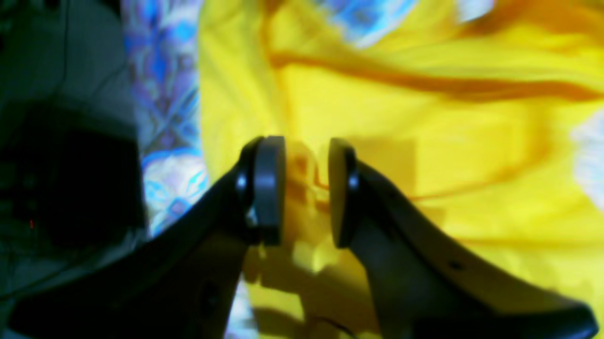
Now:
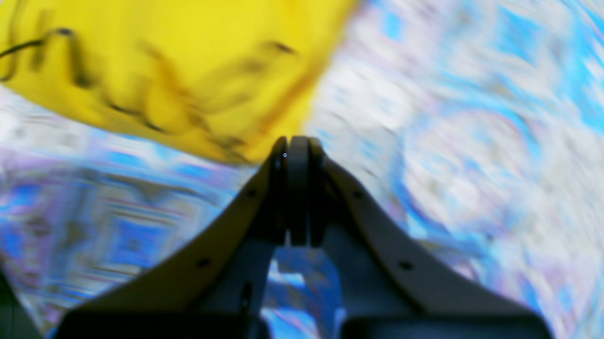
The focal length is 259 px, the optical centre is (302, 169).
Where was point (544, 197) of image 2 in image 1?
out of view
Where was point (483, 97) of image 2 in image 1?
out of view
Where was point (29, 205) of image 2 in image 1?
out of view
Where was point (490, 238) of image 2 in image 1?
out of view
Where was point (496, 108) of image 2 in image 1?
out of view
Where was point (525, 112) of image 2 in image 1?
out of view
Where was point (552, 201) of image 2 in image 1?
out of view
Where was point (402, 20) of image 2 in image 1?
out of view
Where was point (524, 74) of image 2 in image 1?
out of view
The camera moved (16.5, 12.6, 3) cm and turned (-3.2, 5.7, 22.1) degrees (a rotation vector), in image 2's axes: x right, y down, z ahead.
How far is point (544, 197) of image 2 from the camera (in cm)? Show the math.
In image 1: out of view, so can't triangulate
Depth ≈ 16.6 cm
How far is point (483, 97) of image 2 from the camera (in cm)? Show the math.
In image 1: out of view, so can't triangulate
Depth ≈ 16.0 cm
